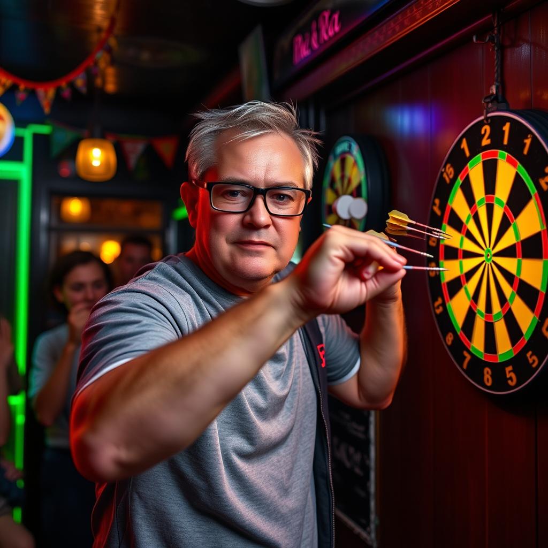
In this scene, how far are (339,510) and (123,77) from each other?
11.9 ft

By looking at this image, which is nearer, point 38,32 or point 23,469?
point 38,32

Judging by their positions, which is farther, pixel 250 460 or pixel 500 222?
pixel 500 222

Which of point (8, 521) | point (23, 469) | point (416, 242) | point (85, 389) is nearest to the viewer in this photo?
point (85, 389)

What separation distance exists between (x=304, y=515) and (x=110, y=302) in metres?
0.85

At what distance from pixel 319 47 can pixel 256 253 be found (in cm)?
162

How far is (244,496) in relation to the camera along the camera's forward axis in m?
1.36

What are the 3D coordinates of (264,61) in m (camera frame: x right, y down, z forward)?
(-0.05, -1.22, 3.17)

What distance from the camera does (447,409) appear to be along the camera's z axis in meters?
2.12

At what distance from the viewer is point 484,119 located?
1746 mm

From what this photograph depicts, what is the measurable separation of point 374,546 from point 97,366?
203 centimetres

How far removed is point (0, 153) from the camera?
177 inches

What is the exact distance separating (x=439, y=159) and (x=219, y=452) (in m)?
1.46

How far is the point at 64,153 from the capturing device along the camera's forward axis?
17.1ft

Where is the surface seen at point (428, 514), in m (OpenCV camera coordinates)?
(0.62, 0.97, 2.22)

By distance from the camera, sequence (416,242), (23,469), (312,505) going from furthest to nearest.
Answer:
(23,469) → (416,242) → (312,505)

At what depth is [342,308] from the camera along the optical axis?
106cm

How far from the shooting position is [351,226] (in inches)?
102

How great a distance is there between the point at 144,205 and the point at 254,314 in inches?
198

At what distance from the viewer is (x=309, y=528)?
1589 mm

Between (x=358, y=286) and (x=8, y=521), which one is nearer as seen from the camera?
(x=358, y=286)

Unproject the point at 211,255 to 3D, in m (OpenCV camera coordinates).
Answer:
(-0.16, -0.05, 1.42)

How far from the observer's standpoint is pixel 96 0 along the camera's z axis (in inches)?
121
